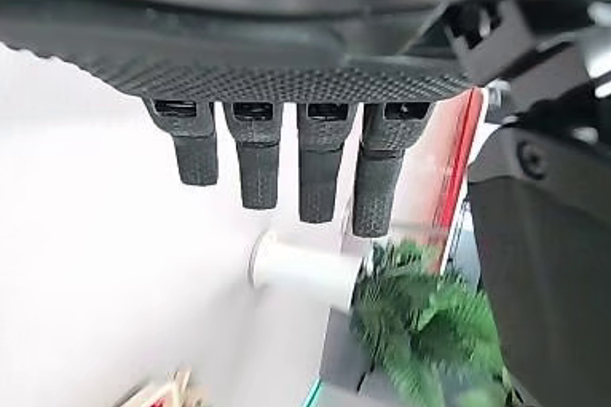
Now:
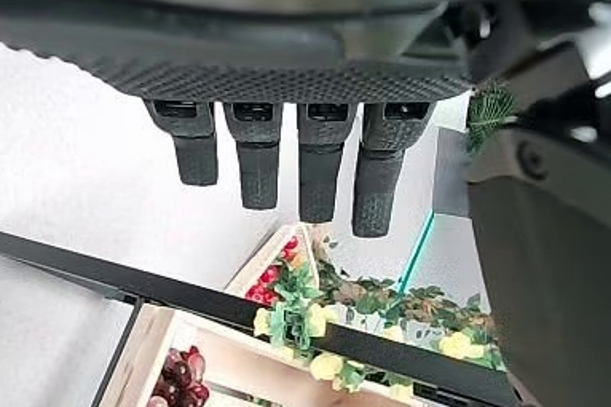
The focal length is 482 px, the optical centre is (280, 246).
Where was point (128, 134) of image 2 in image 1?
out of view
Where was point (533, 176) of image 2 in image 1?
on the gripper
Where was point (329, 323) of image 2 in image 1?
out of view
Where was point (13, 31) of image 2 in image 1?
on the gripper
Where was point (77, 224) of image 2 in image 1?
out of view
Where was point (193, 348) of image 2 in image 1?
out of view
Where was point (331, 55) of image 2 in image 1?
on the gripper
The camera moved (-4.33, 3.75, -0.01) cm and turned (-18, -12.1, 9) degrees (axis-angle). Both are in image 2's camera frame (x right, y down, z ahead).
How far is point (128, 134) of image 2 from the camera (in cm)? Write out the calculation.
In image 1: out of view, so can't triangulate
Depth by eye ~ 88.0 cm
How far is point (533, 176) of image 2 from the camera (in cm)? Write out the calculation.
In image 1: it moves with the camera, so can't triangulate
Depth by eye ~ 6.3 cm
